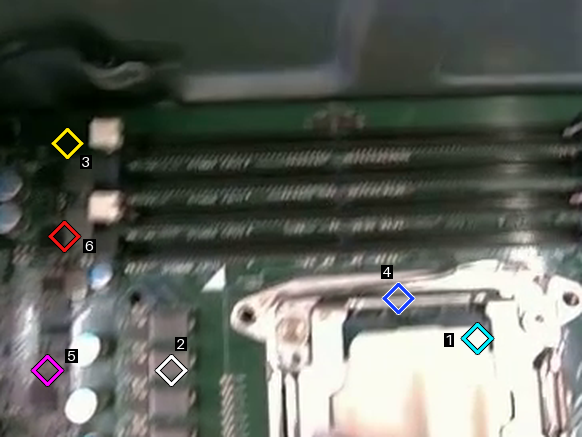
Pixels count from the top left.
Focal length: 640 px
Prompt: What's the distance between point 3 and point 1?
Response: About 5.2 inches.

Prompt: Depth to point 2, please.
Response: 6.8 inches, roughly.

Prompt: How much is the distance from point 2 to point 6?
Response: Approximately 2.0 inches.

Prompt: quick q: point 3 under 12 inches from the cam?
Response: Yes

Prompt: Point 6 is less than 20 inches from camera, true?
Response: Yes

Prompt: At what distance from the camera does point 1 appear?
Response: Looks like 6.8 inches.

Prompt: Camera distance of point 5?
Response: I'd estimate 7.1 inches.

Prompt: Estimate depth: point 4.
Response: Roughly 7.1 inches.

